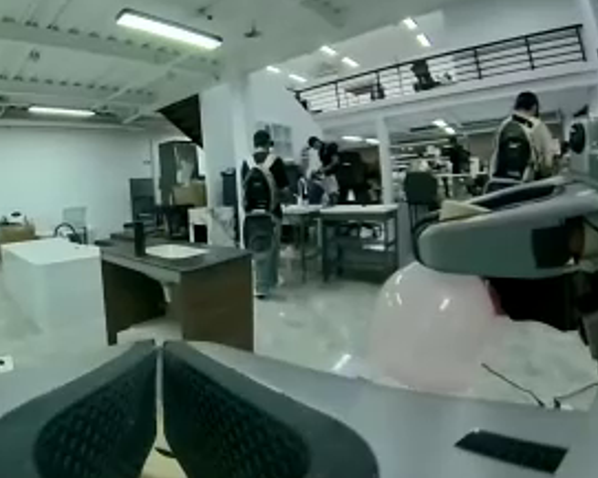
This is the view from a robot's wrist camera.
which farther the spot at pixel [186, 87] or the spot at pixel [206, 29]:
The spot at pixel [186, 87]
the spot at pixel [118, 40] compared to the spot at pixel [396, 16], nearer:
The spot at pixel [118, 40]
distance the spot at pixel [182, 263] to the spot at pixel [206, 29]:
3.1 metres
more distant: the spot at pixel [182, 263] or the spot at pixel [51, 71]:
The spot at pixel [51, 71]
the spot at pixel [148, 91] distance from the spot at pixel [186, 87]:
0.7 metres
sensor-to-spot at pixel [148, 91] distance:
4.8 metres
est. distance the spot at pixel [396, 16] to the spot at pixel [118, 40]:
3.5 metres
